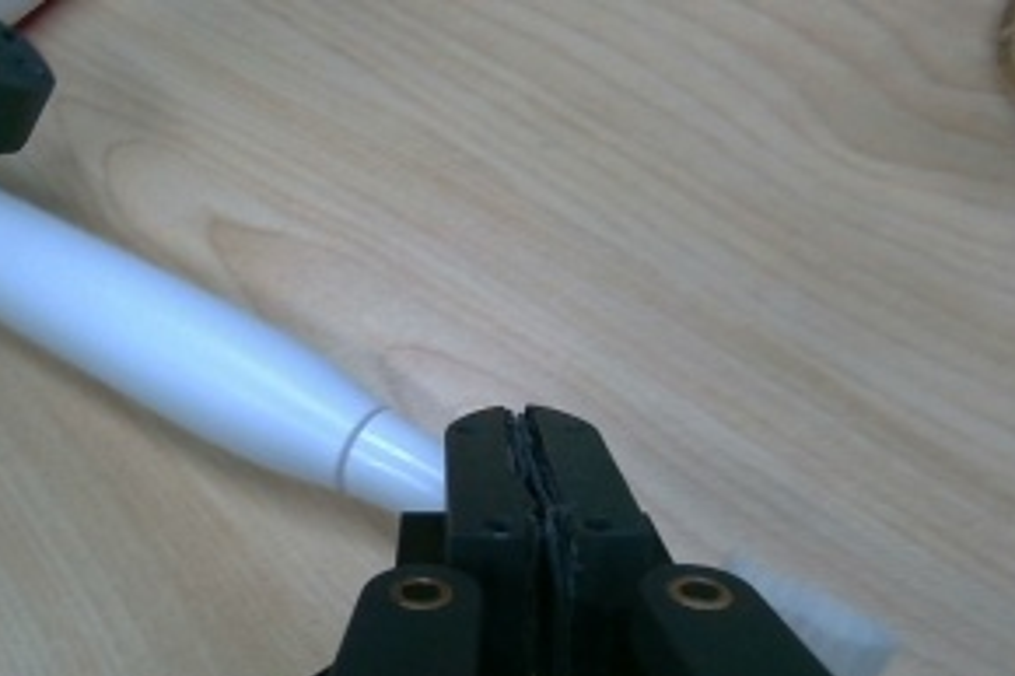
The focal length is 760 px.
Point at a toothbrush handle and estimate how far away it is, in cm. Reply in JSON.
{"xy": [131, 334], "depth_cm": 14.0}
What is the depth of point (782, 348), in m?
0.14
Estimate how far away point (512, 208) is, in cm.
16.1
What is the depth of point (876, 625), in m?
0.12
